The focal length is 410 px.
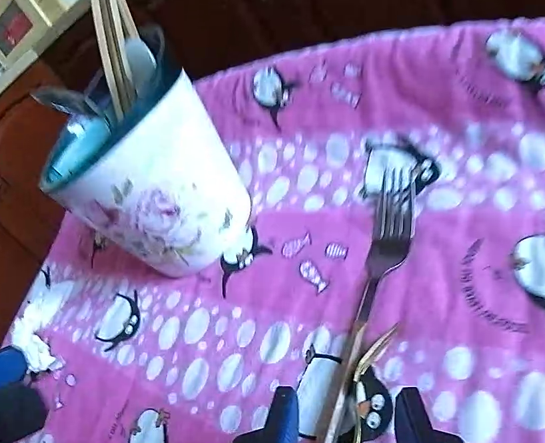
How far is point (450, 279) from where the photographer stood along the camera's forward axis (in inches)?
7.13

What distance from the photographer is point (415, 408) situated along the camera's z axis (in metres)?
0.097

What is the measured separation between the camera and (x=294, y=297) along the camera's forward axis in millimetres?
222

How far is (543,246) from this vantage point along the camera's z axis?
16.4cm

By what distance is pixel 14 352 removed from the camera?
0.579ft

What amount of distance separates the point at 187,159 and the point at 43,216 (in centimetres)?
113.9

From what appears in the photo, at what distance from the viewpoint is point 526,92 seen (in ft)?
0.666

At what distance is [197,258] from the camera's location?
279 mm

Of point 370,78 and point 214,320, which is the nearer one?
point 214,320

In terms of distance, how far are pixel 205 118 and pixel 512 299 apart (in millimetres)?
211

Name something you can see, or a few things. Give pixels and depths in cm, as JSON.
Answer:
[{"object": "cup", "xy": [154, 197], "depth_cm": 23.6}, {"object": "fork", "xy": [387, 230], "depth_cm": 22.1}]

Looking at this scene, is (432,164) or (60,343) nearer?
(432,164)

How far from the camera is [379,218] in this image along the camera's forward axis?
230 mm

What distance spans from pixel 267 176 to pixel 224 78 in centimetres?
12.6

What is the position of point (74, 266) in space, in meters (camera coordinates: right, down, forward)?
(-0.208, 0.038, 0.394)

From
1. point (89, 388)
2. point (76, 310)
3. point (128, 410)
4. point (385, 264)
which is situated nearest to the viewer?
point (385, 264)

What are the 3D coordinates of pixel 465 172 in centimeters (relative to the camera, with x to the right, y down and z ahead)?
(10.9, -3.2, 21.9)

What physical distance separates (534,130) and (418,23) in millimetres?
678
